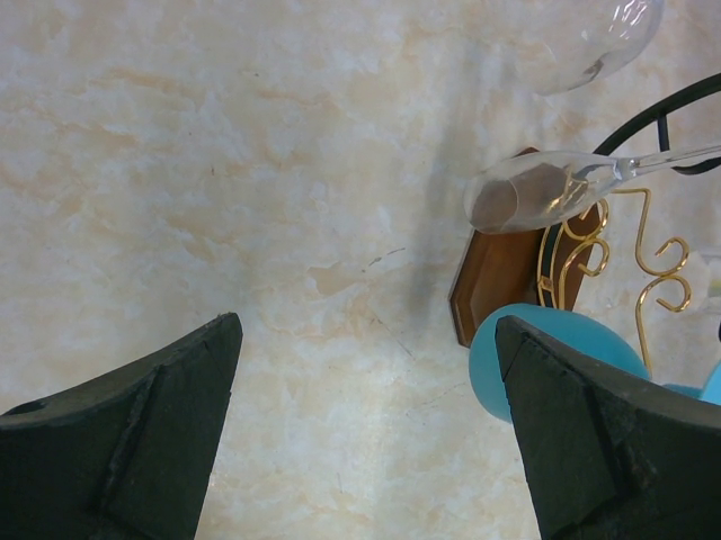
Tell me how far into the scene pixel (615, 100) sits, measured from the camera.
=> 19.5 inches.
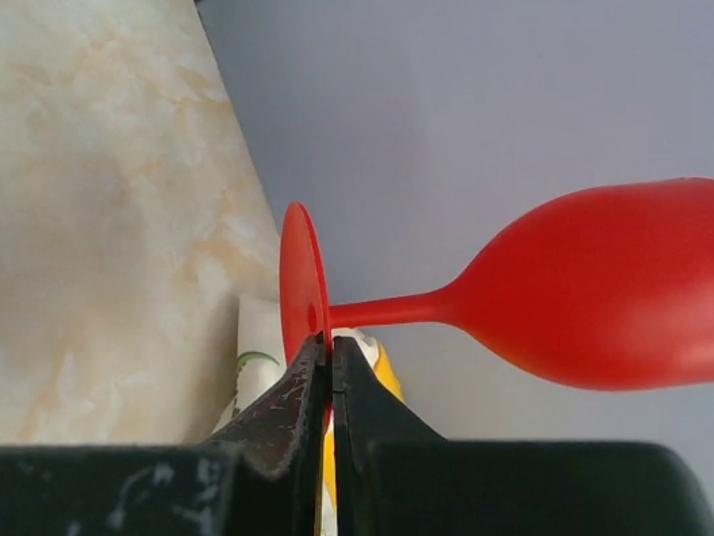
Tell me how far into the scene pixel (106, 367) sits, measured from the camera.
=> 8.7 inches.
